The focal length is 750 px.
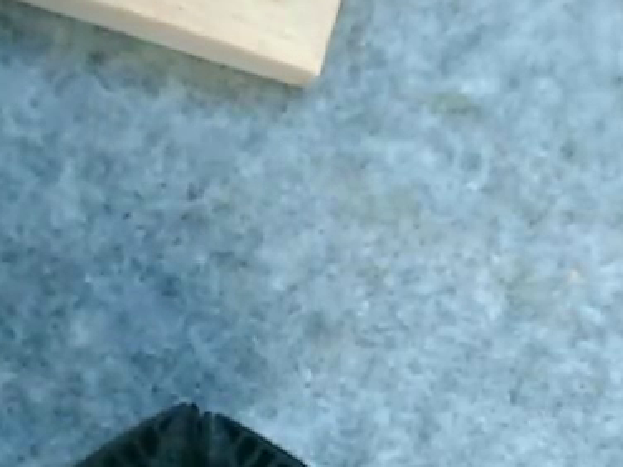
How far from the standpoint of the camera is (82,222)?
12.2 cm

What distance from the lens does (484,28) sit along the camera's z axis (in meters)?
0.140

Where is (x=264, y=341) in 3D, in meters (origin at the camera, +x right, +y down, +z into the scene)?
(-0.008, 0.019, 0.127)

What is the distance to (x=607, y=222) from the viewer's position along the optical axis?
140 mm

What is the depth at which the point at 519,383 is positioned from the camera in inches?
5.34

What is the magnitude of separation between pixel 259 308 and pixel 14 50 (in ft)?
0.195

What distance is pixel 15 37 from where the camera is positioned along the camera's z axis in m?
0.124

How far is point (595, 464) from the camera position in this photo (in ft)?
0.451

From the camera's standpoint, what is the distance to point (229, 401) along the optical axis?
0.125 meters

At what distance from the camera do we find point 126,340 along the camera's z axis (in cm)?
12.2

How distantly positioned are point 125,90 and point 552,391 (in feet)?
0.302

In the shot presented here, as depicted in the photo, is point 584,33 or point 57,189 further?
point 584,33

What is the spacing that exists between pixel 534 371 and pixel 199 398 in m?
0.060

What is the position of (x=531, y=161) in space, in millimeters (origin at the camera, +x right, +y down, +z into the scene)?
(39, -13, 138)

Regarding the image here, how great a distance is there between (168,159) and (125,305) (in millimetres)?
26

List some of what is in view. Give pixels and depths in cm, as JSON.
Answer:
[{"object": "carpet", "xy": [497, 222], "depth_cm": 13.6}]
